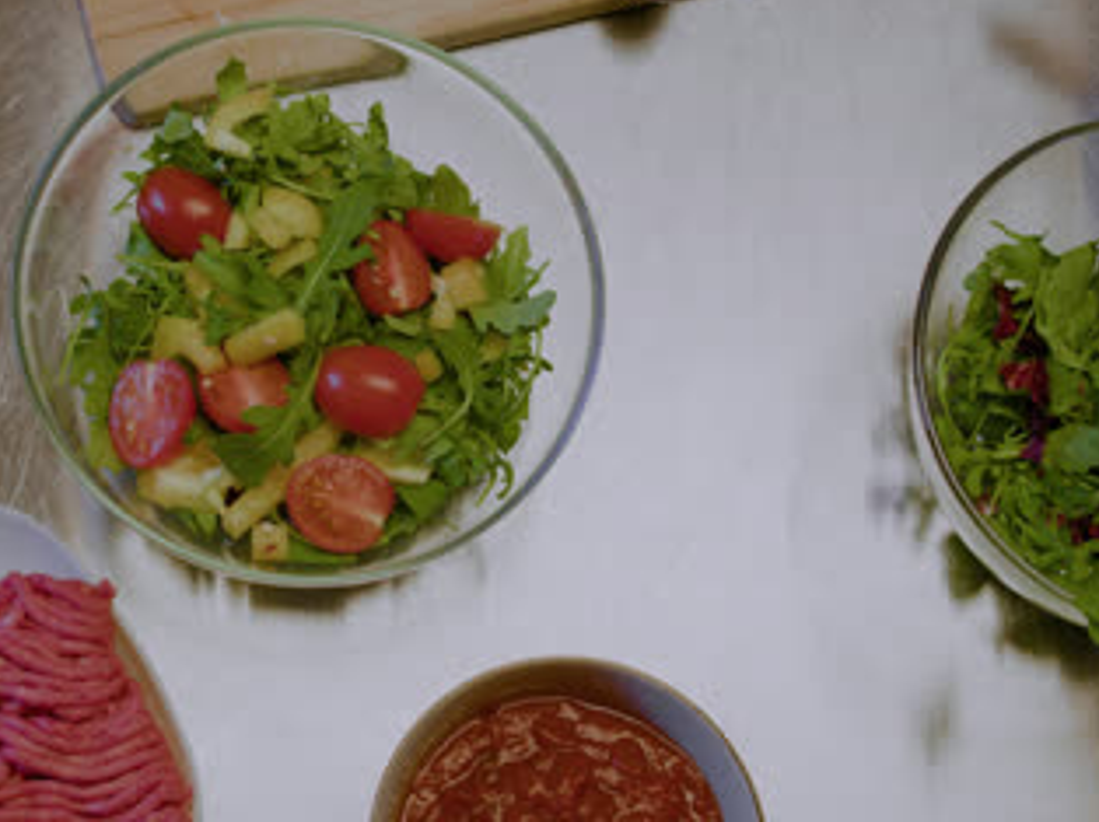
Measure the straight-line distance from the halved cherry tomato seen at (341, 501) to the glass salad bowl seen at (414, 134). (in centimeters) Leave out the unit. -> 15.9
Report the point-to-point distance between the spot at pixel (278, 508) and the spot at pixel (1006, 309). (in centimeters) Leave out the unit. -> 26.8
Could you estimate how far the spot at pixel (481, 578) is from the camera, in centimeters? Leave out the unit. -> 74.0
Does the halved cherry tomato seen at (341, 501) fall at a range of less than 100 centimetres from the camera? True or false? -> True.
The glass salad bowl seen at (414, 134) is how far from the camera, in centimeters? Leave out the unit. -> 74.0
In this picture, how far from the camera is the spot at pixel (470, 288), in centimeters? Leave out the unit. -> 68.3
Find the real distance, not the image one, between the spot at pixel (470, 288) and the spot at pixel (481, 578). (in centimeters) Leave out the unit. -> 12.3
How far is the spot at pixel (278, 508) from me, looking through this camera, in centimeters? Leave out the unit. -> 67.8
